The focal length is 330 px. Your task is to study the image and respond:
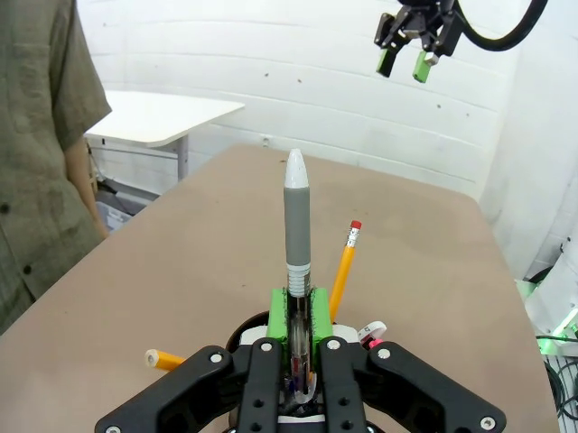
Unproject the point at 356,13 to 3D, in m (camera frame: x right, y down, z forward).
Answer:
(0.329, -1.016, 1.350)

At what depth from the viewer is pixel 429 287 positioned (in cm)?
39.2

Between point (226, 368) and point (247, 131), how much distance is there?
1829 mm

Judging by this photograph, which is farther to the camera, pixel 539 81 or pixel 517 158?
pixel 517 158

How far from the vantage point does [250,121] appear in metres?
1.784

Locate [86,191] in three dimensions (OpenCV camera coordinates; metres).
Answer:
(-0.404, -0.059, 0.566)

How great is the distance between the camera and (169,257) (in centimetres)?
38.3

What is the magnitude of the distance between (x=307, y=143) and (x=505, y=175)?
110.2 centimetres

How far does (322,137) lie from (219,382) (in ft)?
5.636

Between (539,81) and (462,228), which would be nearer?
(462,228)

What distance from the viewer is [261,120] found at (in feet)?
5.797

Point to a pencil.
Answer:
(345,268)

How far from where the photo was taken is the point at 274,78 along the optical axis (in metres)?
1.629

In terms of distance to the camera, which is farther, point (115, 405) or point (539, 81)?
point (539, 81)

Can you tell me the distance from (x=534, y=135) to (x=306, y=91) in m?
1.227

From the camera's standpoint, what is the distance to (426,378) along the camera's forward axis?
0.082 m

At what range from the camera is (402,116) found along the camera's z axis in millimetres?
1547

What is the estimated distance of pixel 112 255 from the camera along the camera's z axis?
36.8 cm
